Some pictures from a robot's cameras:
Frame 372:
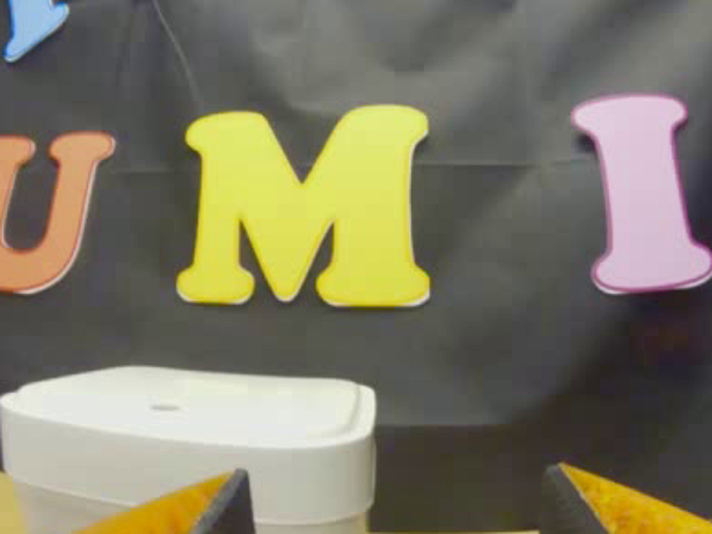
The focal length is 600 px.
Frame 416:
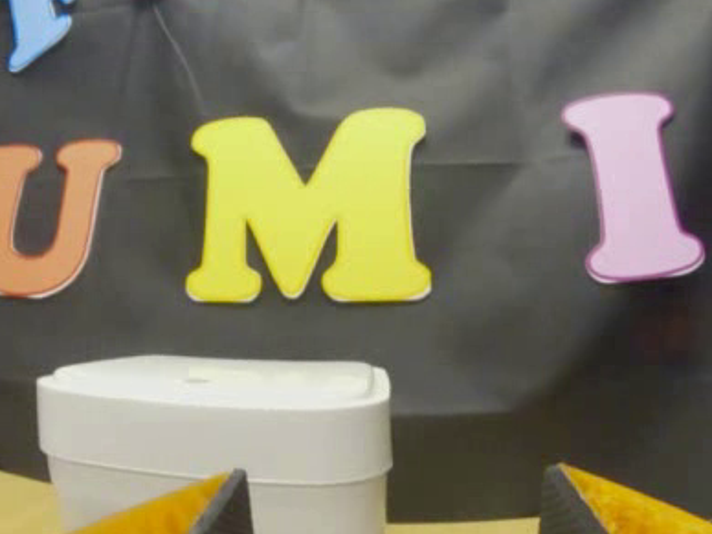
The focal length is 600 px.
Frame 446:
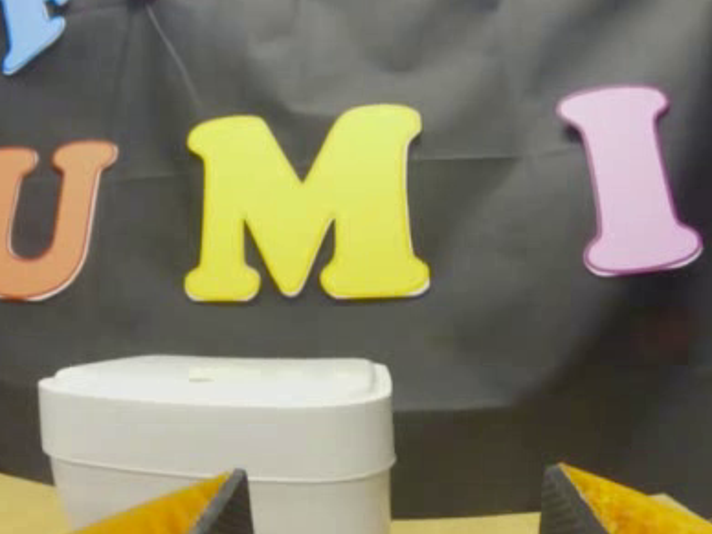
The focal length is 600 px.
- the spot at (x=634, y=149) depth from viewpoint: 28 in
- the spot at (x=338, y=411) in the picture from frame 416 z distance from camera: 11 in
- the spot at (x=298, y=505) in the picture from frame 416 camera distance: 11 in
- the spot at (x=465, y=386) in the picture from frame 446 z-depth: 29 in
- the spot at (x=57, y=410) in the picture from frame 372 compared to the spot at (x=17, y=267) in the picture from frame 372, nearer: The spot at (x=57, y=410) in the picture from frame 372
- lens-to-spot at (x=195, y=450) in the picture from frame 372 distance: 10 in
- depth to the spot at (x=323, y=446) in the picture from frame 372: 10 in
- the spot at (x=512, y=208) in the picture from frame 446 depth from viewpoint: 30 in
